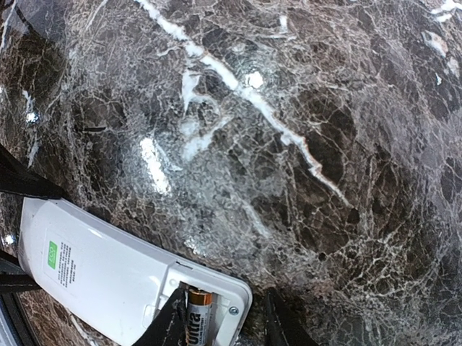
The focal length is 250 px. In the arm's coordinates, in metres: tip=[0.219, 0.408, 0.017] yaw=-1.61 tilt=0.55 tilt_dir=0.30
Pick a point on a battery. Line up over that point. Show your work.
Battery: at (199, 299)
Going straight down, the gripper lands at: (225, 298)
Gap right in the picture: about -0.009 m
Gap up in the picture: about 0.002 m
Picture right, in the arm's axes = (cos(yaw), sin(yaw)) = (cos(-1.61), sin(-1.61)) = (-0.039, -0.999)
Picture up, in the arm's axes = (-sin(yaw), cos(yaw)) = (0.999, -0.039)
Move = gap right * picture right + gap up * picture up = -0.009 * (-0.039, -0.999) + 0.002 * (0.999, -0.039) = (0.002, 0.009) m
Goal = tip + move = (0.219, 0.408) + (0.002, 0.009) = (0.221, 0.417) m
Length of the move = sqrt(0.002^2 + 0.009^2) = 0.009 m
Lined up before moving (within 0.02 m)? 0.009 < 0.02, so yes
